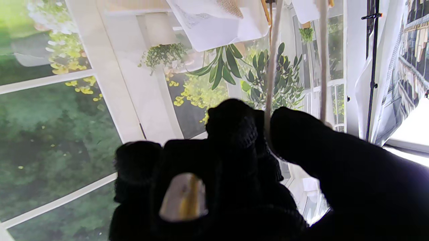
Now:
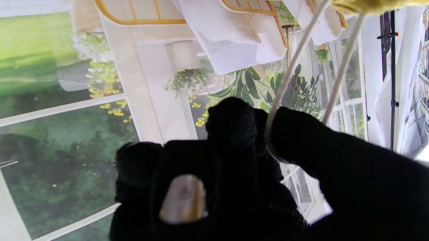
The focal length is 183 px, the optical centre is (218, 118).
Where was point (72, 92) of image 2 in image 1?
[32, 67]
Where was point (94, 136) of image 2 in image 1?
[61, 115]
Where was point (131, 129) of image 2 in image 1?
[102, 108]
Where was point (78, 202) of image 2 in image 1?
[49, 183]
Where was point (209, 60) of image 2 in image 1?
[186, 35]
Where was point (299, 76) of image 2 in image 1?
[282, 55]
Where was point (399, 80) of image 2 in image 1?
[379, 62]
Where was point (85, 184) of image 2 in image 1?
[55, 165]
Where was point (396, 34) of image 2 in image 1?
[380, 15]
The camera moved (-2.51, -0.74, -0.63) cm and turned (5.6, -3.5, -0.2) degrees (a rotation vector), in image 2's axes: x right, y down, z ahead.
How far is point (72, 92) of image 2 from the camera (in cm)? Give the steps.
Match in image 1: (32, 67)
Lens distortion: too large to triangulate
Depth ≈ 33.5 cm
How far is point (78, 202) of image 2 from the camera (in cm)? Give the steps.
Match in image 1: (49, 183)
Lens distortion: small
With the camera's turn undone = (49, 183) rotated by (-5.6, 3.5, 0.2) degrees = (62, 199)
Disparity in x = 62 - 78 = -16 px
Pixels from centre = 62 - 218 = -156 px
Depth = (focal length · move right - pixels from centre · move ahead) / disparity = (183 · (-2.51) - (-156) · (-0.63)) / (-16) = (-459.33 - 98.28) / (-16) = -557.61 / (-16) = 34.9 cm
